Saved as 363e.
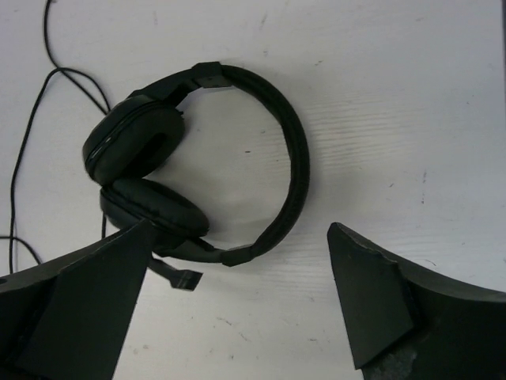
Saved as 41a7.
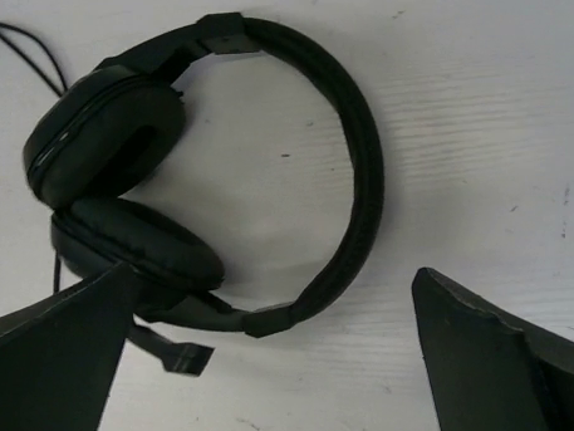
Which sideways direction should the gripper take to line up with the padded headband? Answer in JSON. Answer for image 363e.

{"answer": "left"}

